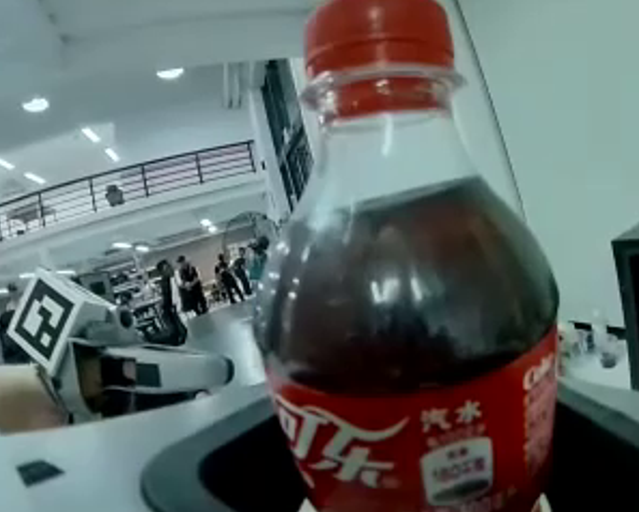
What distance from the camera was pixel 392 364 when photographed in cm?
5.0

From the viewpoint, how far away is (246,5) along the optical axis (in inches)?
76.81

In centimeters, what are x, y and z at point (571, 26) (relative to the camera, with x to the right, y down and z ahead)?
(87.8, -86.0, 77.7)

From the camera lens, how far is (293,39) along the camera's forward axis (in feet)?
7.36

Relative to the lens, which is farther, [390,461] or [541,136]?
[541,136]

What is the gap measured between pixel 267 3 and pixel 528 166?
6.808ft

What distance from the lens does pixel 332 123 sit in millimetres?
60

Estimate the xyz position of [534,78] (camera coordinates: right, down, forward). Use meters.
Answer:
(0.856, -0.745, 1.020)

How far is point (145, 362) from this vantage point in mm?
264

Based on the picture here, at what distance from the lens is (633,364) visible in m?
0.50

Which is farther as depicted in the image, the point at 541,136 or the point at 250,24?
the point at 250,24

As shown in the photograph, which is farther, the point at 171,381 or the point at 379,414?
the point at 171,381

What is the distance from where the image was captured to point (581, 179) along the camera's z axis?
97.1 centimetres

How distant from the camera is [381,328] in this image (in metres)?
0.05

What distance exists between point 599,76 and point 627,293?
852 mm

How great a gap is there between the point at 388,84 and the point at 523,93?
4.939 feet

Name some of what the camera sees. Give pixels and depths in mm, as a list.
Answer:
- drink (416, 388): 48 mm

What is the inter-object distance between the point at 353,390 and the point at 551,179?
4.833 ft
